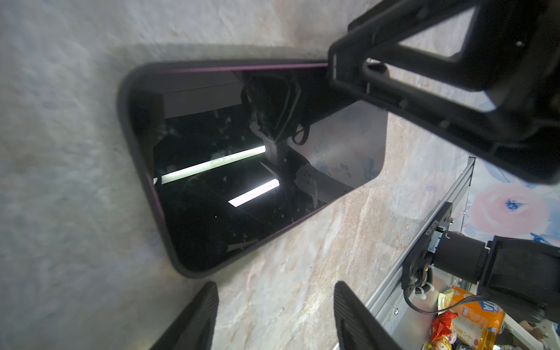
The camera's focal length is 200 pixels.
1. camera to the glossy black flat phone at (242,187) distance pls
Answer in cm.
That's 9.2 centimetres.
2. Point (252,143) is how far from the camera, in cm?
The depth is 9.2 centimetres.
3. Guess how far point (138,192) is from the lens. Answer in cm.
That's 7.0 centimetres.
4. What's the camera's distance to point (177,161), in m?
Its depth is about 0.073 metres.
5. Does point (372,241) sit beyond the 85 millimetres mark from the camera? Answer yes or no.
yes
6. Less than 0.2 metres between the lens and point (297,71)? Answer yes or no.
yes
